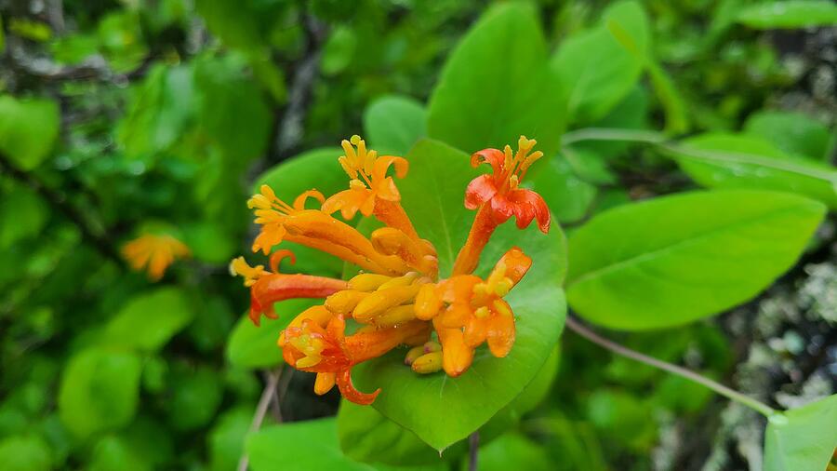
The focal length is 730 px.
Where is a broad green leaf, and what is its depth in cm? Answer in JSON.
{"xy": [525, 302], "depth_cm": 15.0}
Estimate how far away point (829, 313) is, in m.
0.211
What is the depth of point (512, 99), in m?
0.191
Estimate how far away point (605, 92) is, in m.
0.235
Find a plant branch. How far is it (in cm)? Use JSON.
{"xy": [668, 367], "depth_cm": 16.9}
